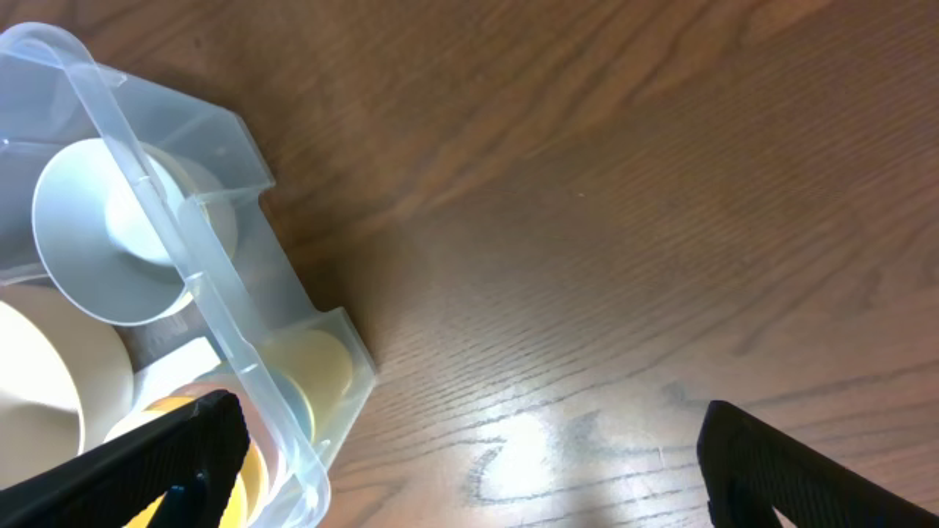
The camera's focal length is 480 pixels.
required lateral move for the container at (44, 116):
left
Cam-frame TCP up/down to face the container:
up
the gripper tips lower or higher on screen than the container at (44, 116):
lower
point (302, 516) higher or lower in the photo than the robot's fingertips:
lower
